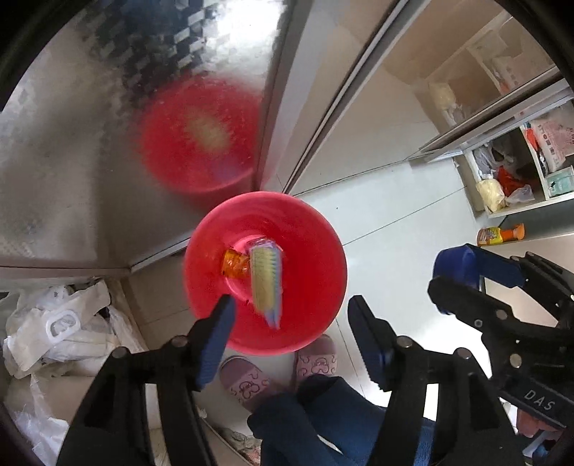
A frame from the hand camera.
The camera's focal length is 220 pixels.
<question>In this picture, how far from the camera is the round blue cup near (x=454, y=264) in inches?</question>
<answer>3.8 inches</answer>
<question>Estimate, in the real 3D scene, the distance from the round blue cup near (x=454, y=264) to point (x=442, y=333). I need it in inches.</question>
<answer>26.5 inches</answer>
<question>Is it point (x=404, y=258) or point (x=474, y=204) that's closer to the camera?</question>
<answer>point (x=404, y=258)</answer>
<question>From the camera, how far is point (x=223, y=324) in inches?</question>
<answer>3.6 inches</answer>
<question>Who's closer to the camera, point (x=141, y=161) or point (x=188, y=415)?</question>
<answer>point (x=188, y=415)</answer>
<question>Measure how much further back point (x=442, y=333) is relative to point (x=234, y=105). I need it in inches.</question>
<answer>17.2 inches</answer>
